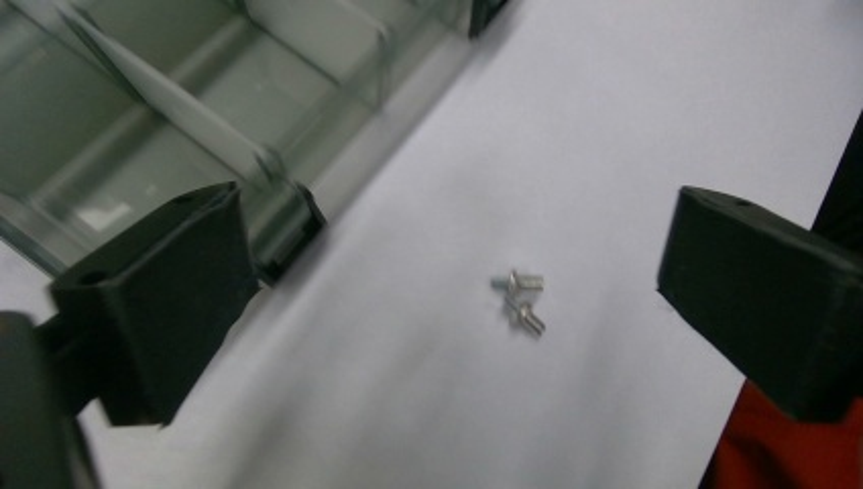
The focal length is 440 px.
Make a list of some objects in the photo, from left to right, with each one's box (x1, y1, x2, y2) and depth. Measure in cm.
1. small silver screw: [493, 269, 543, 295], 14.9 cm
2. small silver screw: [505, 295, 545, 336], 14.8 cm

